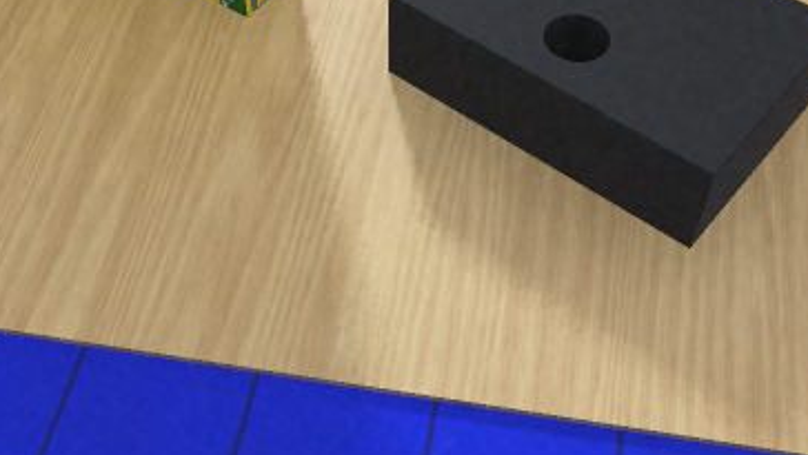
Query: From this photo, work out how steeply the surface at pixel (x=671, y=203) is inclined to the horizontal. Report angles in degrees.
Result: 90
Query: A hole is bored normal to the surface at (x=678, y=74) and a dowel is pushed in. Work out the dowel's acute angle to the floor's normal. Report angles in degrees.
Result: 0
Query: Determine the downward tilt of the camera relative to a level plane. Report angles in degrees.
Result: 53
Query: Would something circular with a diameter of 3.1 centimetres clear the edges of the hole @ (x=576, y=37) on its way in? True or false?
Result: False.
